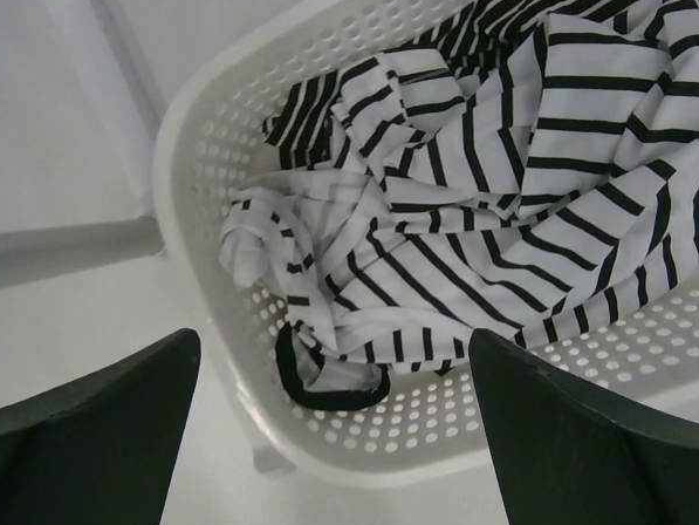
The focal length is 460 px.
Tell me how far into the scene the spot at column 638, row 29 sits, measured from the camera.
199 mm

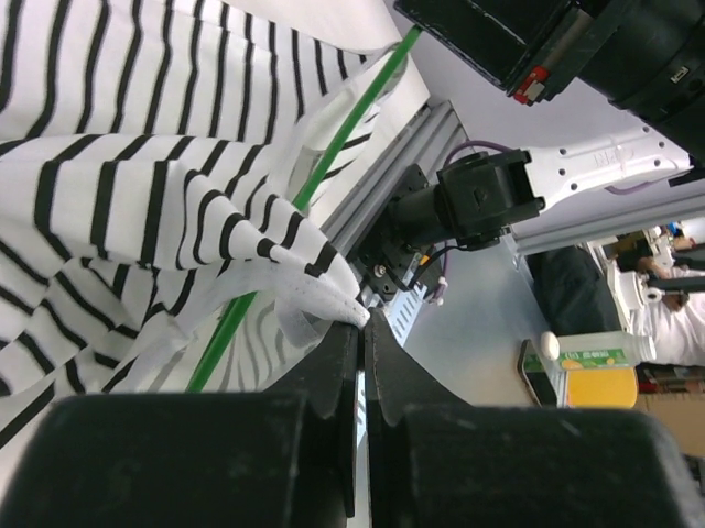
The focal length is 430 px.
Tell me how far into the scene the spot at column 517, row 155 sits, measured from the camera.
399 mm

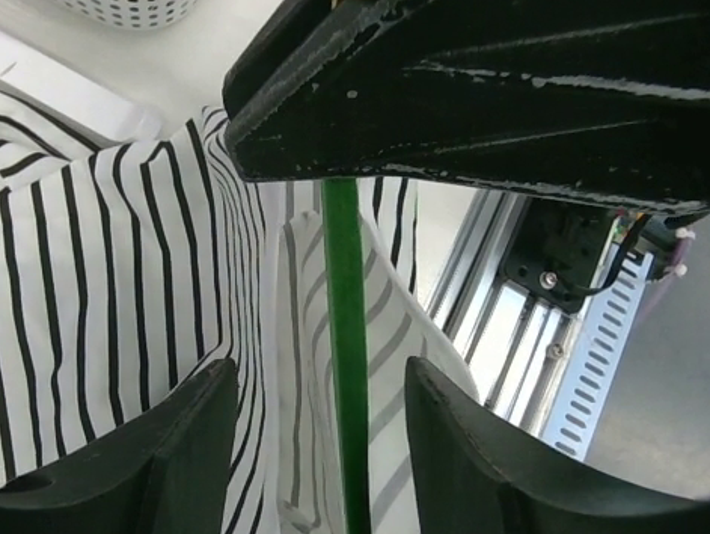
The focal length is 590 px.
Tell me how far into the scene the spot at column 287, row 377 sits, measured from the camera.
377 mm

